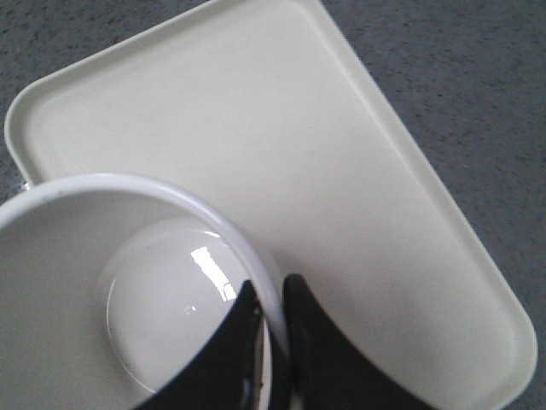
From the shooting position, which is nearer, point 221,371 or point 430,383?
point 221,371

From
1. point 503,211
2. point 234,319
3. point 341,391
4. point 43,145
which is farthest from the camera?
point 503,211

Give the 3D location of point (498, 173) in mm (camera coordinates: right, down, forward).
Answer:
(159, -15, 295)

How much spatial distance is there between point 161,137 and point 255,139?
0.060 meters

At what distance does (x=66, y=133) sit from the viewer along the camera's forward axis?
0.866 feet

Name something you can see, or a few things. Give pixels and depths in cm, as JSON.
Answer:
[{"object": "plate", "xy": [341, 171], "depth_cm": 28.0}]

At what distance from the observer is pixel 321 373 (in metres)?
0.070

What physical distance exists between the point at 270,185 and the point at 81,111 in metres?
0.128

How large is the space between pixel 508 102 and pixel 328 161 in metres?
0.143

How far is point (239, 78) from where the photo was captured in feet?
0.930

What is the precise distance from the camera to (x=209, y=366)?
7.3 cm

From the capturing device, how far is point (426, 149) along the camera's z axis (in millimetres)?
291

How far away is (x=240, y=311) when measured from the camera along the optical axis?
0.093 m

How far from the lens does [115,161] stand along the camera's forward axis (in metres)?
0.264

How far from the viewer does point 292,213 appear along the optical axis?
271 millimetres

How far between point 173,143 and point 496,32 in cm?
25.1

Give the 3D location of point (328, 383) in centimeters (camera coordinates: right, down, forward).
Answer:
(0.9, 3.0, 6.7)

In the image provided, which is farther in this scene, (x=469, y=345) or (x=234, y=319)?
(x=469, y=345)
